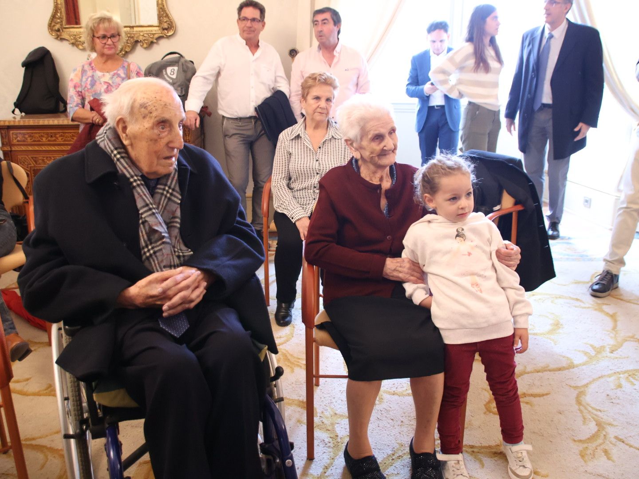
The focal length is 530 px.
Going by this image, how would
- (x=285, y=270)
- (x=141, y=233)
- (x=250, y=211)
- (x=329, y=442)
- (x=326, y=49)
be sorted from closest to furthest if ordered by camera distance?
(x=141, y=233) < (x=329, y=442) < (x=285, y=270) < (x=326, y=49) < (x=250, y=211)

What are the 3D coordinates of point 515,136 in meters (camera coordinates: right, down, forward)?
(1.69, -0.89, 4.63)

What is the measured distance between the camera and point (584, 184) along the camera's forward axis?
14.5ft

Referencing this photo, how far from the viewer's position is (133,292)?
1.41 m

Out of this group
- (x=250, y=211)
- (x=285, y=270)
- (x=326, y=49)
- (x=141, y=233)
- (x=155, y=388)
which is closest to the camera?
(x=155, y=388)

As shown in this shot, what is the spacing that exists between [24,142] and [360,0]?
2.64m

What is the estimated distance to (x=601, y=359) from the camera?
92.2 inches

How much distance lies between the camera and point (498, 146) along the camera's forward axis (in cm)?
502

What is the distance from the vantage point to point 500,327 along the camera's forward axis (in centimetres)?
155

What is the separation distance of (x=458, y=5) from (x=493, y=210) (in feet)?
10.2

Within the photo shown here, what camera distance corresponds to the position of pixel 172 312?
143cm

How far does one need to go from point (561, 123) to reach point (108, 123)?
303 cm

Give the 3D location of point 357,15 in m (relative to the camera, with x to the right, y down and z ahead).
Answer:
(0.29, -1.72, 4.10)

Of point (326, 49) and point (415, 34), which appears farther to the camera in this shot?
point (415, 34)

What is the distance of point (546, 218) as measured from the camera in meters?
4.24

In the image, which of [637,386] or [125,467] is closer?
[125,467]

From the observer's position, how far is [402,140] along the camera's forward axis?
4.68 meters

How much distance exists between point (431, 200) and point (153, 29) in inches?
124

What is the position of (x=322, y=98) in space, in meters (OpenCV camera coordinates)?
(0.02, -0.70, 2.63)

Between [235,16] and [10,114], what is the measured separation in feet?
6.20

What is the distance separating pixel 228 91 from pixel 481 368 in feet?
8.07

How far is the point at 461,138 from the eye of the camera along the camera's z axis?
12.8 feet
